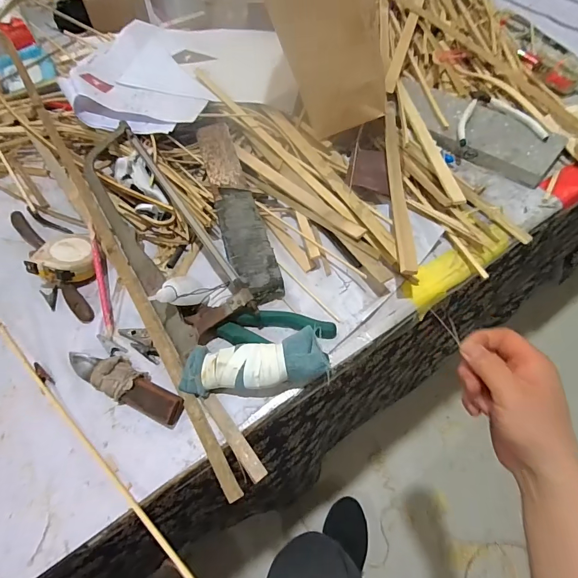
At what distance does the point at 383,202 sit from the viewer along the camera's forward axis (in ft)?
1.707

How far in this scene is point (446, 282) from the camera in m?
0.468

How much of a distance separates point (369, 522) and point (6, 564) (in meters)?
0.878

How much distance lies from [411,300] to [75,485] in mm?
402

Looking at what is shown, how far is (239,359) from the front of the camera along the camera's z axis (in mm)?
385

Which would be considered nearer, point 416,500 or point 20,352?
point 20,352

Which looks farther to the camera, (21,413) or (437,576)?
(437,576)

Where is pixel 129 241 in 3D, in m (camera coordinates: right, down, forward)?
(-0.201, -0.060, 0.475)

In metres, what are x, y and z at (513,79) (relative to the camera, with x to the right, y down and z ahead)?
(0.399, -0.372, 0.672)

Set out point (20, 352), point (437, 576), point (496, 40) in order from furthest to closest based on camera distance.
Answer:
point (437, 576) → point (496, 40) → point (20, 352)

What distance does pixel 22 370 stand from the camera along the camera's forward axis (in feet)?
1.419

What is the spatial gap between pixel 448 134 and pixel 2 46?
91.7 centimetres

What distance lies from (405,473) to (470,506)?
0.540ft

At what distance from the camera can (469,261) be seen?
476mm

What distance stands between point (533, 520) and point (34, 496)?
446mm

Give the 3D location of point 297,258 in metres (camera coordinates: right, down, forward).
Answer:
(0.011, -0.040, 0.493)

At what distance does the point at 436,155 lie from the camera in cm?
56.0

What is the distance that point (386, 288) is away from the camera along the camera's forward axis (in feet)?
1.523

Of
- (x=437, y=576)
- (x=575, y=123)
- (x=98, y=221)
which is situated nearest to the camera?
(x=98, y=221)

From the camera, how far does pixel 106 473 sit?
0.361 m

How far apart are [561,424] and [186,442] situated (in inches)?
13.24

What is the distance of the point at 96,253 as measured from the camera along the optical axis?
48.9cm
